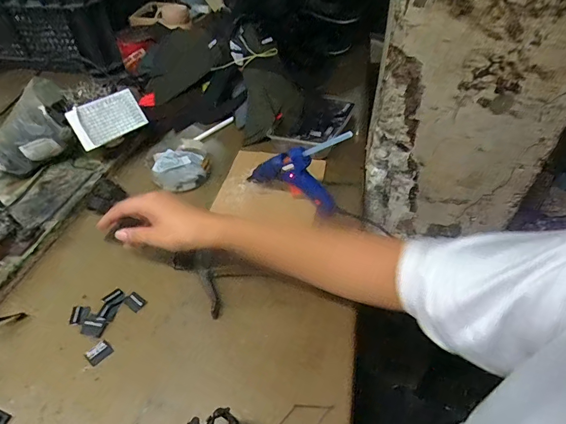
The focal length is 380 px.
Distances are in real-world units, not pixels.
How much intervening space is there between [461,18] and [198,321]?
0.427 meters

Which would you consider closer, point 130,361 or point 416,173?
point 130,361

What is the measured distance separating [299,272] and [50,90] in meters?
0.489

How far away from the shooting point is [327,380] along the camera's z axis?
394mm

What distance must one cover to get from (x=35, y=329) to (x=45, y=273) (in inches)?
3.08

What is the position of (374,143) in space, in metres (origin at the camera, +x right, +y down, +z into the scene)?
(0.139, -0.103, 0.580)

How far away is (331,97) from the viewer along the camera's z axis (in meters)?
0.733

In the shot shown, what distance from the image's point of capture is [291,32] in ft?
3.307

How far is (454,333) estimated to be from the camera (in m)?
0.320

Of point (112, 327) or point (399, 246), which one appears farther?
point (112, 327)

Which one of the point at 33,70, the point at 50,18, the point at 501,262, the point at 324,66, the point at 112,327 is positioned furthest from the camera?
the point at 324,66

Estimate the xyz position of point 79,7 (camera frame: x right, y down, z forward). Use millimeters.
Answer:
(-436, -438, 822)

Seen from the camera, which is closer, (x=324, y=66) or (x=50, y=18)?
(x=50, y=18)

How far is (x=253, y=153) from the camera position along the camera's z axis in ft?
2.200

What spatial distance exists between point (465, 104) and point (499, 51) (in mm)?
62

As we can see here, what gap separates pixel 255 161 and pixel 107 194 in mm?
238

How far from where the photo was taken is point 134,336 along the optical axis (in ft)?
1.409

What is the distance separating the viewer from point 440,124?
461 mm

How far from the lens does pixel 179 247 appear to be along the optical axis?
0.414m

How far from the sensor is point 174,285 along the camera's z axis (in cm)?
48.3

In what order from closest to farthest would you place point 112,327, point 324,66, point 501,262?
point 501,262, point 112,327, point 324,66

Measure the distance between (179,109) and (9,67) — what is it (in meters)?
0.481

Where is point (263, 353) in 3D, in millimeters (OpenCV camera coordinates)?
(-21, 156, 422)
